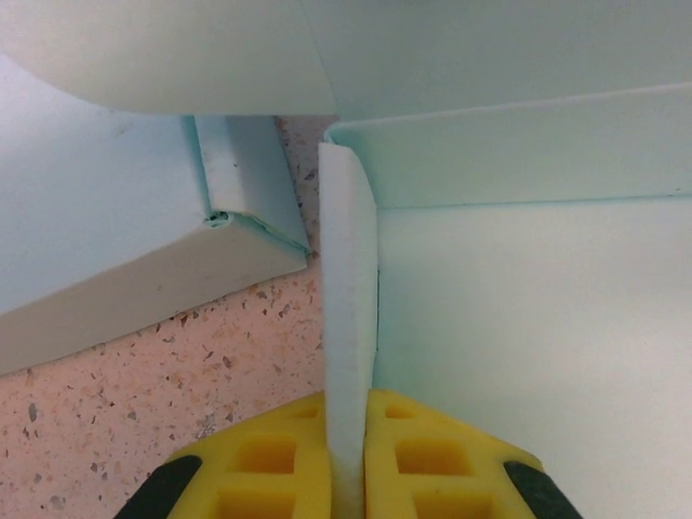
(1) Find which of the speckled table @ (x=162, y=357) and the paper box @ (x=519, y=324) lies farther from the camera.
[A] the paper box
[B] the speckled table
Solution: [B] the speckled table
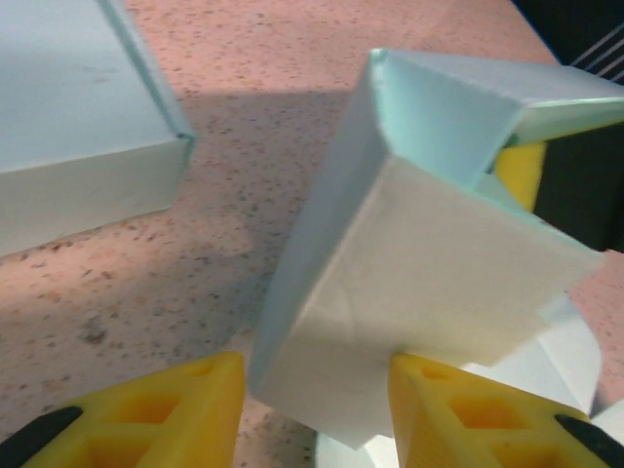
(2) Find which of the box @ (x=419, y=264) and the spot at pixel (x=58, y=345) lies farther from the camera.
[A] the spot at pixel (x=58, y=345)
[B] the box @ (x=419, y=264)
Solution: [A] the spot at pixel (x=58, y=345)
